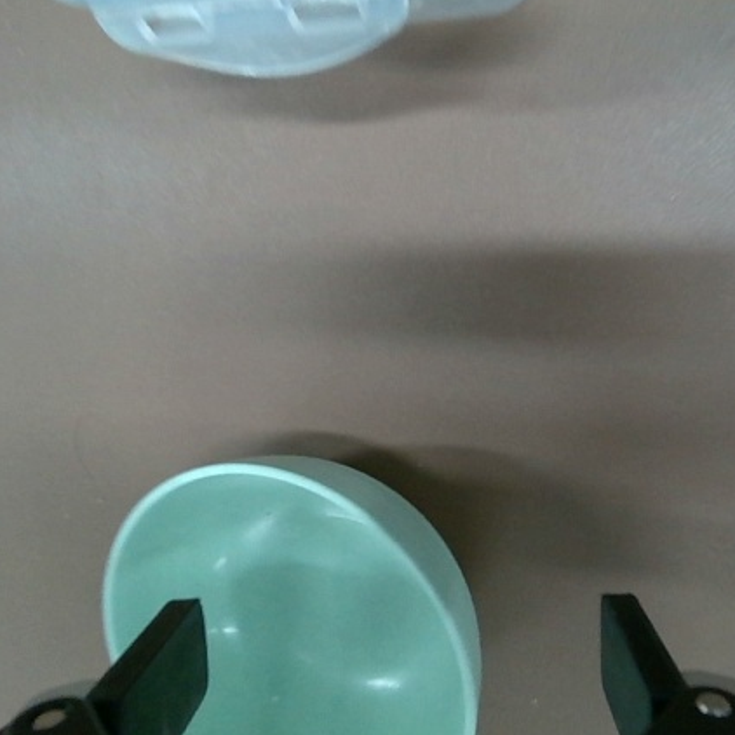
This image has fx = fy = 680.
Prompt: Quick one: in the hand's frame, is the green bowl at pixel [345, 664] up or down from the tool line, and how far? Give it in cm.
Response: 6.7cm down.

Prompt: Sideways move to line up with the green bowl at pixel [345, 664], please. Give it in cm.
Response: 2.8cm to the left.

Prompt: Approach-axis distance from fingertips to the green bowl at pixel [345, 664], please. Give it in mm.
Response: 89mm.

